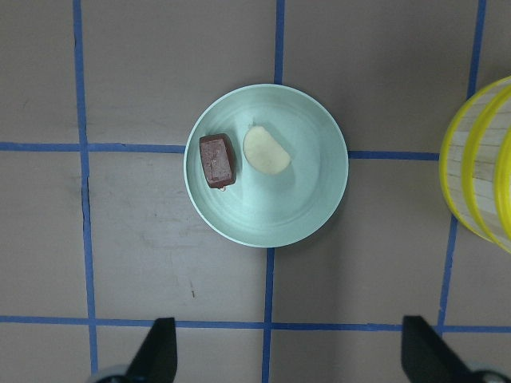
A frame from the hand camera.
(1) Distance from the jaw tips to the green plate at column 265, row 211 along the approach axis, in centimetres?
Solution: Around 32.0 cm forward.
